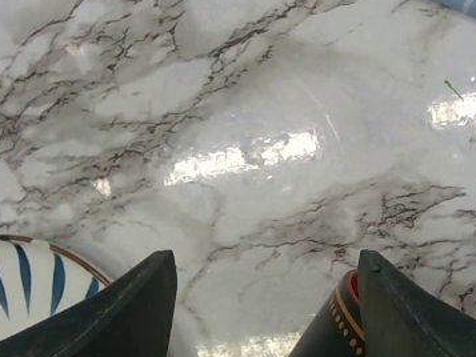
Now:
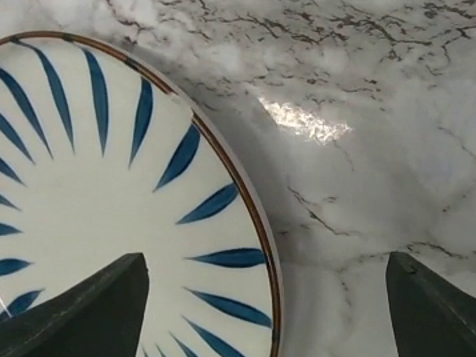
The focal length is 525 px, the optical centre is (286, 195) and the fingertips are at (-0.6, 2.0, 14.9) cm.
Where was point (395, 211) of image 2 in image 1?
[190, 242]
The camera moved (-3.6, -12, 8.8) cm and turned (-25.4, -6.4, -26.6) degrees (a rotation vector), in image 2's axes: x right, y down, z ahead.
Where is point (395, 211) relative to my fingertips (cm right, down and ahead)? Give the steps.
Same point in image 1: (190, 242)
Lens distortion: small
Corrected for the turn = (190, 242) rotated by (25.4, 6.4, 26.6) degrees = (288, -28)
Parallax in y = -28 − 211 = -239 px
Pixels from centre = -28 − 195 = -223 px
Depth = (focal length × move down − pixels from centre × move ahead) ÷ parallax = (525 × (-12) − (-223) × 8.8) ÷ (-239) = (-6300 − (-1962.4)) ÷ (-239) = -4337.6 ÷ (-239) = 18.1 cm
Right of the camera = (x − centre x) × depth ÷ focal length = (395 − 286) × 18.1 ÷ 525 = 3.8 cm
Down from the camera = (y − centre y) × depth ÷ focal length = (211 − 195) × 18.1 ÷ 525 = 0.6 cm
From the fingertips = (right, down, depth) − fingertips = (3.8, 0.6, 18.1) − (-0.6, 2.0, 14.9) = (4.4, -1.4, 3.2) cm
Is that point where the fingertips would close? no
